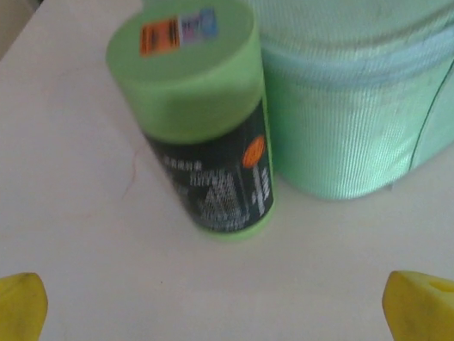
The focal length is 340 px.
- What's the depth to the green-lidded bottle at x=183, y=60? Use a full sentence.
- The green-lidded bottle lies at roughly 0.101 m from the camera.
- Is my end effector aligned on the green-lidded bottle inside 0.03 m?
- Nope.
